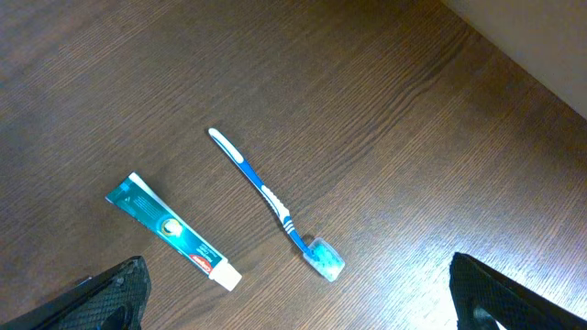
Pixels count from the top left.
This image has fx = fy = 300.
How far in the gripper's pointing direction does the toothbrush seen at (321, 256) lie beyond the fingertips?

Approximately 0.140 m.

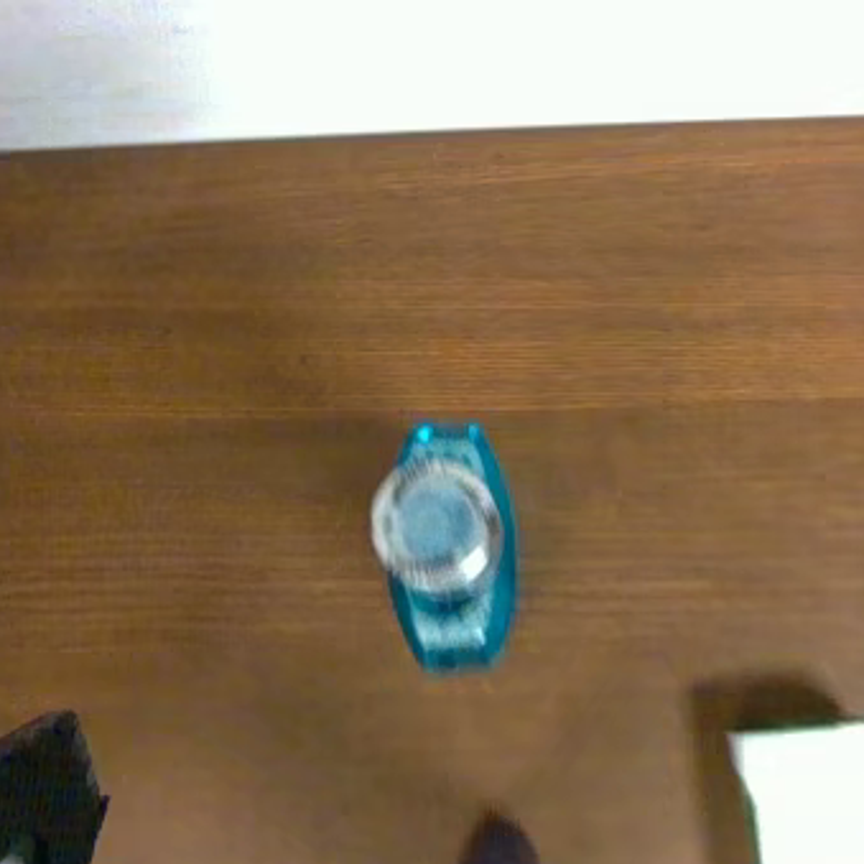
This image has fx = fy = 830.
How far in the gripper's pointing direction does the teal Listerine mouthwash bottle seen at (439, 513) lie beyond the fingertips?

Approximately 0.109 m.

